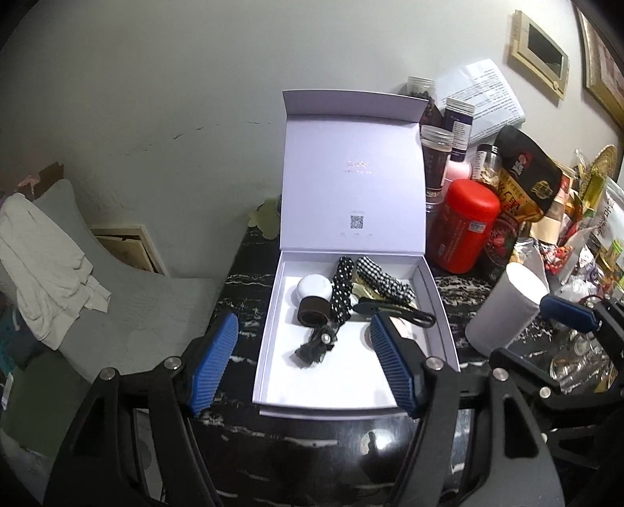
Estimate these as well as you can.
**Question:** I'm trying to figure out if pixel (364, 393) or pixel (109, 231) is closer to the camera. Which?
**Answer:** Pixel (364, 393).

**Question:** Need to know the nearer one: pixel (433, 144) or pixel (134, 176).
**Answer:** Pixel (433, 144).

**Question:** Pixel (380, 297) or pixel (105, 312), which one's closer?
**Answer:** Pixel (380, 297).

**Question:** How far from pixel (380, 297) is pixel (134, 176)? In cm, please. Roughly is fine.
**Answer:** 72 centimeters.

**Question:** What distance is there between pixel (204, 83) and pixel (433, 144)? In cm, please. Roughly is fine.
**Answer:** 48 centimeters.

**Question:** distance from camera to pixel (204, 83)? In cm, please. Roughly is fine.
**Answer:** 40 centimeters.

